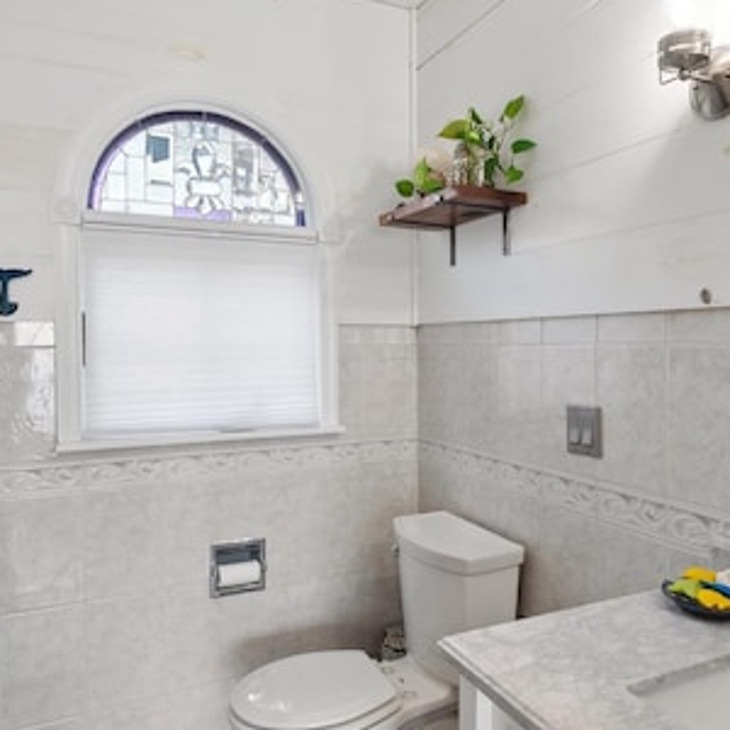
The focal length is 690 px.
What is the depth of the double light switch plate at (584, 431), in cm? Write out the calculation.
Edge pixels: (584, 405), (584, 456)
Real span ≈ 12.5 cm
Apparent span = 456 - 405 = 51 px
Depth = focal length × real span / apparent span = 690 × 12.5 / 51 = 169.1 cm
